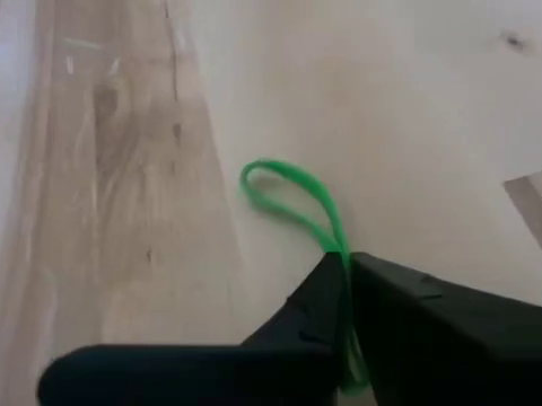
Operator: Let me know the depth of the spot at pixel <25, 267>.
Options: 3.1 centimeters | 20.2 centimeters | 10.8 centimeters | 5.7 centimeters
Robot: 10.8 centimeters
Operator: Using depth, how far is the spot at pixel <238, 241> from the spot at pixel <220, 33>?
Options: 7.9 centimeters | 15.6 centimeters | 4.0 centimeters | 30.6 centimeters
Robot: 7.9 centimeters
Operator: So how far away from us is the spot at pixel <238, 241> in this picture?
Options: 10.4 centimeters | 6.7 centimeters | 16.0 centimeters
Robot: 10.4 centimeters
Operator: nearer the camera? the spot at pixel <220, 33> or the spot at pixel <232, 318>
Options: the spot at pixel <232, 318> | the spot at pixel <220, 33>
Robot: the spot at pixel <232, 318>
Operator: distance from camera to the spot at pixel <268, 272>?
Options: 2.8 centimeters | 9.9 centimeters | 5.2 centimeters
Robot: 9.9 centimeters
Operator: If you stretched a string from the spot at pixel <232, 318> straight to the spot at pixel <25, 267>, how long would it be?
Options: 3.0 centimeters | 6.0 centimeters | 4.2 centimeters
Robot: 6.0 centimeters
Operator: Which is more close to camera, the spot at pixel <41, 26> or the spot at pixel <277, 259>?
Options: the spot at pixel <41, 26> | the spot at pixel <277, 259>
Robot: the spot at pixel <277, 259>
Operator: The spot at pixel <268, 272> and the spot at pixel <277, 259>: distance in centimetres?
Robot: 0.4 centimeters
